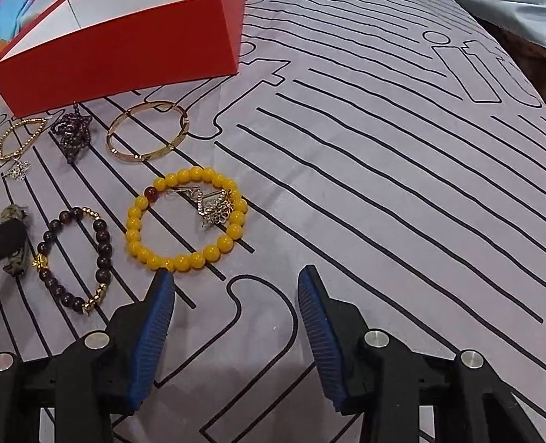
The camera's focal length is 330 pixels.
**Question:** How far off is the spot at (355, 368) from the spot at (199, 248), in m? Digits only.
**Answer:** 0.101

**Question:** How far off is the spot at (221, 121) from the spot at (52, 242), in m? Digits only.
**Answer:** 0.130

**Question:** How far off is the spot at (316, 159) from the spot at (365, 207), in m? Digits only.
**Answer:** 0.039

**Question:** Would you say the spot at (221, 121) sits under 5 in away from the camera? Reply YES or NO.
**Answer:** NO

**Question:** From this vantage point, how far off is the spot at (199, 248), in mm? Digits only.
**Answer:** 157

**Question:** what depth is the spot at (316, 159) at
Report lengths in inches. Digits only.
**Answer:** 7.0

